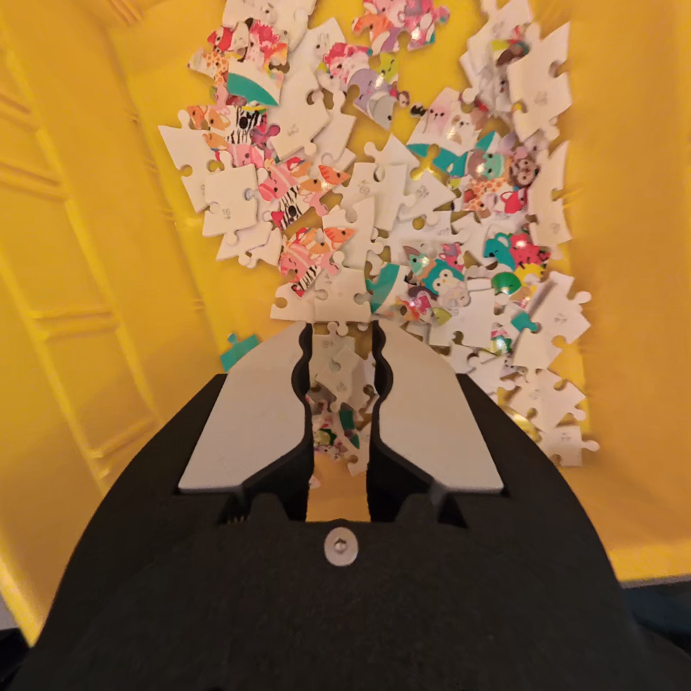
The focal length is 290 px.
I'd like to know which is nearer the camera: the spot at (334, 441) or the spot at (492, 460).
Answer:
the spot at (492, 460)
The spot at (540, 59) — depth (mm)?
Answer:
110 millimetres
Please report the distance between the lens and the spot at (156, 351). Answer in mm.
Answer:
123 millimetres
Please give distance of the spot at (156, 351) from the spot at (540, 59). Answer in mm.
Answer:
191 millimetres
Find the distance between the spot at (264, 277) and the camera. Answer in mm.
Answer:
149 millimetres
What's the range from the camera to the spot at (366, 98) (mm)?
Answer:
126 millimetres
